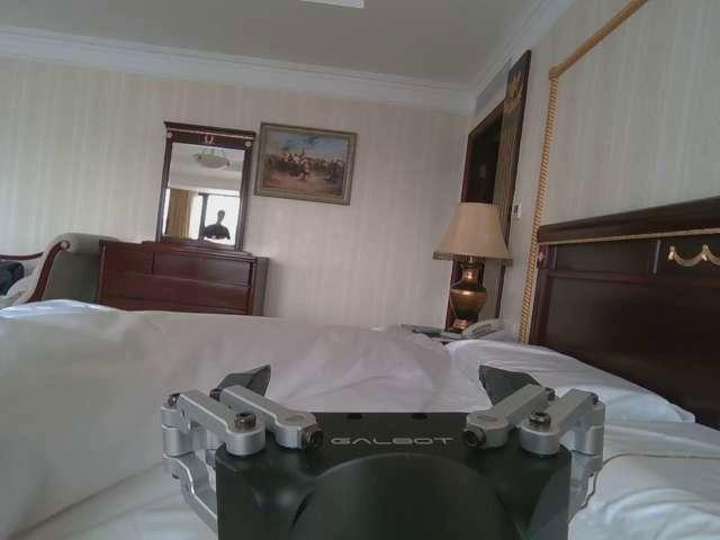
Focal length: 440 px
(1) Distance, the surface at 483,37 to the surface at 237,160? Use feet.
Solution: 6.7
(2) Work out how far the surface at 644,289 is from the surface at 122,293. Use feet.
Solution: 10.5
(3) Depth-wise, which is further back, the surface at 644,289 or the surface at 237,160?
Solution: surface at 237,160
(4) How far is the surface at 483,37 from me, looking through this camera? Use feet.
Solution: 9.6
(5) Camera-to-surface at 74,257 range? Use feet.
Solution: 10.1
